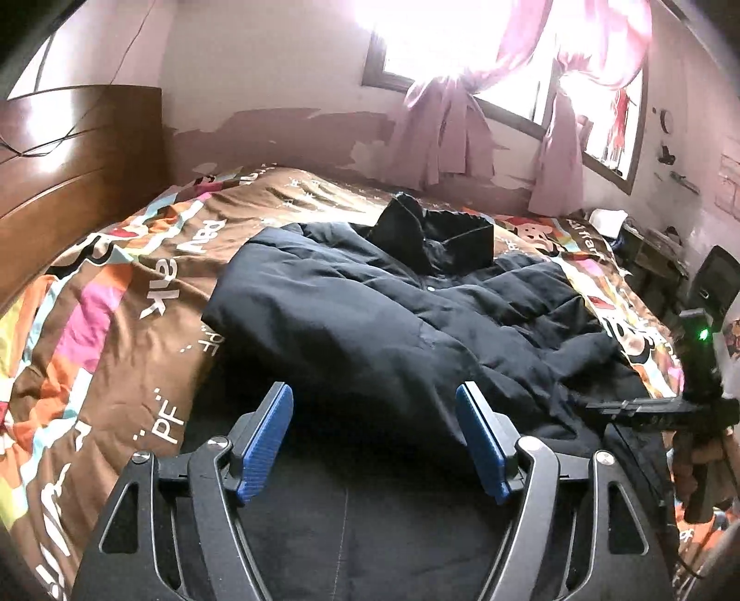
Could you tell me how far apart the surface at [428, 101] and the surface at [499, 218] really are? Roughly is fine.
22 inches.
Could you tell me how far apart the surface at [608, 383] and the patterned bedspread seen at [139, 287] really are? Roughly is fine.
27 inches.
Could you tell me how far apart the surface at [588, 233] and the surface at [302, 308] really are? Roughly is fine.
55 inches.
Could you tell me how far apart the surface at [354, 126] and the surface at [445, 149] really are? Roughly is fine.
15 inches.
Depth of the patterned bedspread seen at [139, 287] from the viewer? Roughly is fine.
13 inches.
farther from camera: the surface at [302, 308] or the surface at [354, 126]?
The surface at [354, 126].
As seen in the photo, which lies farther from the camera: the surface at [608, 383] or the surface at [445, 149]?
The surface at [445, 149].
